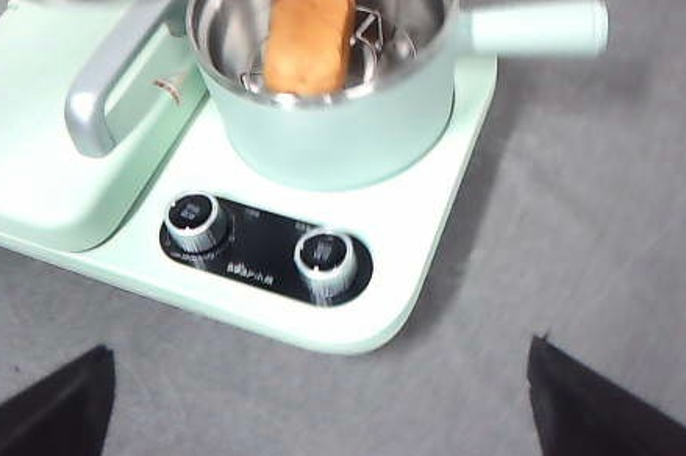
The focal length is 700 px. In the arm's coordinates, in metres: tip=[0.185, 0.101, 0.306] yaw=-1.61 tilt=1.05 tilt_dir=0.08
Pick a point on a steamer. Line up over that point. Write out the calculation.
Steamer: at (324, 130)
Where the gripper would land: below the picture
Gap right in the picture ≈ -0.030 m
Gap up in the picture ≈ 0.212 m
Picture right, in the arm's axes = (cos(yaw), sin(yaw)) = (cos(-1.61), sin(-1.61)) = (-0.039, -0.999)
Picture up, in the arm's axes = (-sin(yaw), cos(yaw)) = (0.999, -0.039)
Move = gap right * picture right + gap up * picture up = -0.030 * (-0.039, -0.999) + 0.212 * (0.999, -0.039) = (0.213, 0.022) m
Target = tip + move = (0.185, 0.101) + (0.213, 0.022) = (0.398, 0.123) m
Length of the move = sqrt(0.213^2 + 0.022^2) = 0.214 m
Already lined up (within 0.02 m)? 0.214 >= 0.02, so no
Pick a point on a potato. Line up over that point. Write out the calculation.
Potato: at (308, 36)
Where the gripper would land: below the picture
Gap right in the picture ≈ -0.035 m
Gap up in the picture ≈ 0.262 m
Picture right, in the arm's axes = (cos(yaw), sin(yaw)) = (cos(-1.61), sin(-1.61)) = (-0.039, -0.999)
Picture up, in the arm's axes = (-sin(yaw), cos(yaw)) = (0.999, -0.039)
Move = gap right * picture right + gap up * picture up = -0.035 * (-0.039, -0.999) + 0.262 * (0.999, -0.039) = (0.263, 0.025) m
Target = tip + move = (0.185, 0.101) + (0.263, 0.025) = (0.448, 0.126) m
Length of the move = sqrt(0.263^2 + 0.025^2) = 0.264 m
Already lined up (within 0.02 m)? 0.264 >= 0.02, so no
